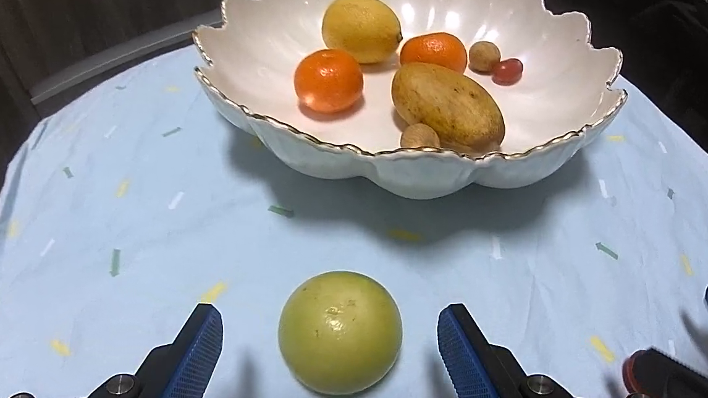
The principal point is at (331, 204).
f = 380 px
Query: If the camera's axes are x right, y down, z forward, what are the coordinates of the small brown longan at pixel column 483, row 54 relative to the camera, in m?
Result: 0.120, -0.122, 0.259
